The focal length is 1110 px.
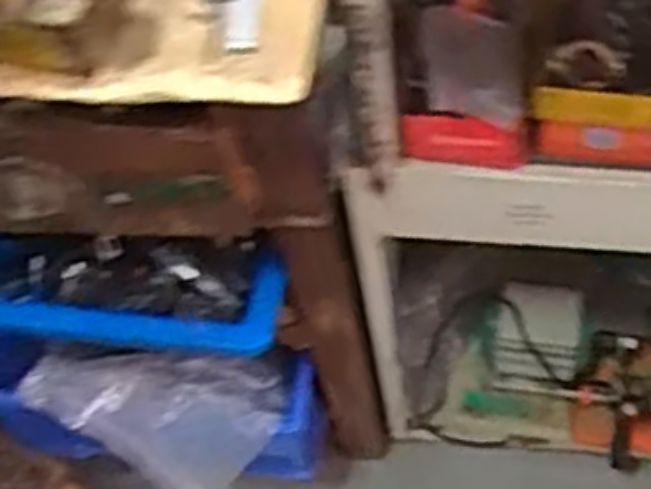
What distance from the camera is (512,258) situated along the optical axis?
1.199 m

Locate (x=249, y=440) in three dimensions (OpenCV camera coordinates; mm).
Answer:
(-73, 198, 1129)

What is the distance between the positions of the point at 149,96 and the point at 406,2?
258mm

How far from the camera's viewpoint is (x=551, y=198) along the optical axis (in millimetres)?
908

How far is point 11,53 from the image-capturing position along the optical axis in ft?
2.452

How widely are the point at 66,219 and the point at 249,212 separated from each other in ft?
0.427

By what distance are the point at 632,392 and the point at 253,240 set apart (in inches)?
20.38

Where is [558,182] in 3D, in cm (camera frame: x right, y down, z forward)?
(19.0, -5.0, 88.5)

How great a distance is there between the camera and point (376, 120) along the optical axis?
0.830 m

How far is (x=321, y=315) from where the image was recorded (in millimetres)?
1057

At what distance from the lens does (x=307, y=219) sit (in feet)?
3.015

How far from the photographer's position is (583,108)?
2.688ft

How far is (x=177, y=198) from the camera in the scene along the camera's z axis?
82.5cm

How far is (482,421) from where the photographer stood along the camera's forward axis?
1.303 m

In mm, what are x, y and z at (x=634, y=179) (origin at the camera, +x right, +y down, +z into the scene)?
(247, -52, 863)

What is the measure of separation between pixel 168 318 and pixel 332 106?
11.05 inches
